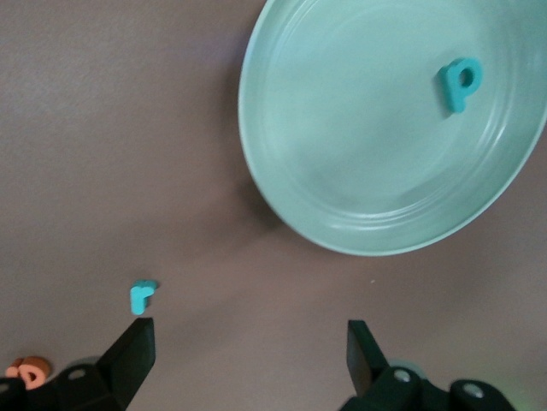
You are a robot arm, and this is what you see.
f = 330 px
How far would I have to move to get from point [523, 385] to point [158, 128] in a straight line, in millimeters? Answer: 449 millimeters
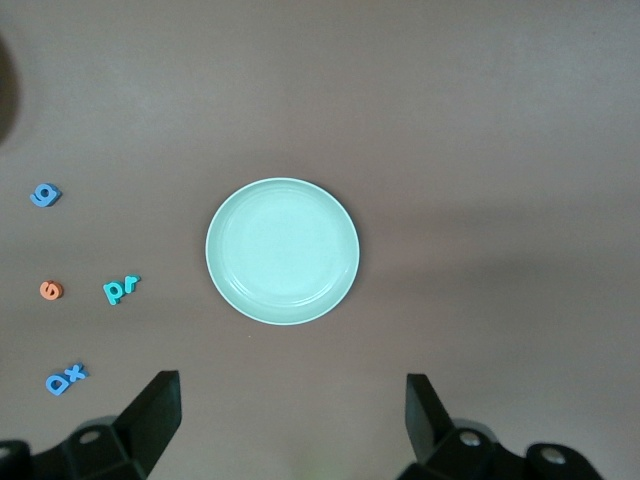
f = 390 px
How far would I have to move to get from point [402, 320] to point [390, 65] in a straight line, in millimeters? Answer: 338 millimeters
